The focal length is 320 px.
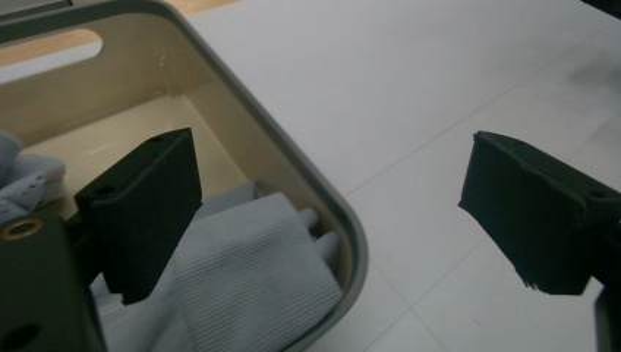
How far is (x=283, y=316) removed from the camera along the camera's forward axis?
0.406 ft

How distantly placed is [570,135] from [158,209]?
395mm

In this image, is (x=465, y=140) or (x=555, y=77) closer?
(x=465, y=140)

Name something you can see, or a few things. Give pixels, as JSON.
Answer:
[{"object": "ribbed grey-blue cloth", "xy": [242, 286]}]

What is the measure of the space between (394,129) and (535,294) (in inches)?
6.74

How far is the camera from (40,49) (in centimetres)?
31.3

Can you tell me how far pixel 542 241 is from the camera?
0.070m

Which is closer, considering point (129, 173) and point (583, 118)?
point (129, 173)

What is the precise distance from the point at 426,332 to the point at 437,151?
6.23 inches

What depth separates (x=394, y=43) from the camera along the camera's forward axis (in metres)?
0.385

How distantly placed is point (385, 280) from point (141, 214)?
0.188m

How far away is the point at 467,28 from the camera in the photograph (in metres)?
0.421

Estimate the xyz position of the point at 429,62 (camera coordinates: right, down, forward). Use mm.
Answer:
(140, -133, 371)

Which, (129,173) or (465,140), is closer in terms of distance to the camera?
(129,173)

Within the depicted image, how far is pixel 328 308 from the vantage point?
0.428 feet

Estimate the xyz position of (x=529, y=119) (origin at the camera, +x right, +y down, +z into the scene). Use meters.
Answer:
(0.231, -0.060, 0.333)

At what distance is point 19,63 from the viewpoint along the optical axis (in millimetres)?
299

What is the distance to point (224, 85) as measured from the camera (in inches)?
8.22
